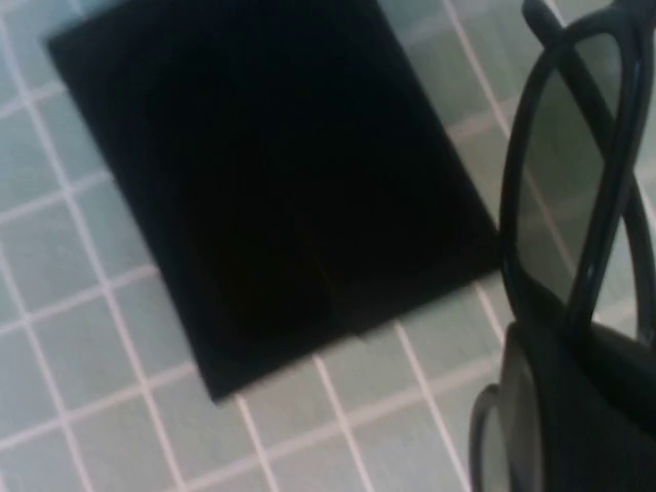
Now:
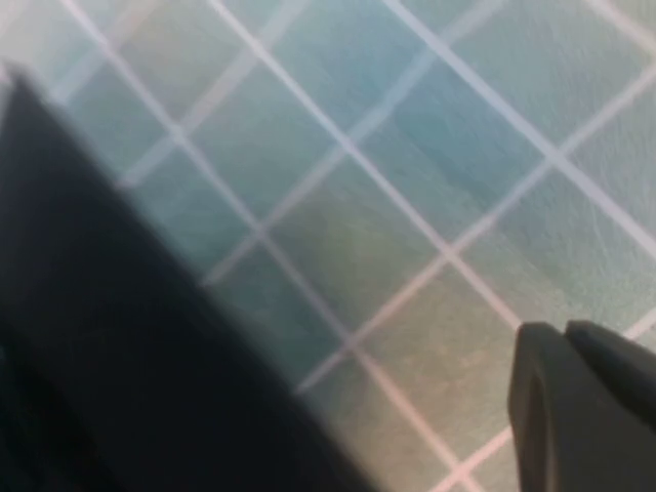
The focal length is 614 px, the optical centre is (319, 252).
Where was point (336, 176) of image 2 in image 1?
[438, 34]
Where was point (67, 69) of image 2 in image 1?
out of view
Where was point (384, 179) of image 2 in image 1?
[470, 48]
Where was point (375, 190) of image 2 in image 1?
[462, 52]
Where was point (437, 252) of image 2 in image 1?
[489, 105]
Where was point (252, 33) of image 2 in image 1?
out of view
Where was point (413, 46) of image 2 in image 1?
out of view
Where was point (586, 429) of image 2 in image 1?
on the gripper
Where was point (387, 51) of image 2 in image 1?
out of view
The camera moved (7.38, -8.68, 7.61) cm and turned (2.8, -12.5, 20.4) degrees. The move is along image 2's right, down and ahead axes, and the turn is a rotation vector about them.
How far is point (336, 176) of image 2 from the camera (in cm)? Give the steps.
Same point in image 1: (438, 34)
Lens distortion: small
With the camera's turn undone = (438, 34) rotated by (-2.8, 12.5, -20.4) degrees = (495, 3)
Disparity in y = 3 - 176 = -173 px
Pixels from centre = 3 - 252 = -249 px
Depth = (focal length * move down - pixels from centre * move ahead) / disparity = (614 * (-8.68) - (-249) * 7.61) / (-173) = (-5329.52 - (-1894.89)) / (-173) = -3434.63 / (-173) = 19.9 cm
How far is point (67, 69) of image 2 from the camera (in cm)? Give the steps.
Same point in image 1: out of view, so can't triangulate
Depth by eye: about 24.7 cm
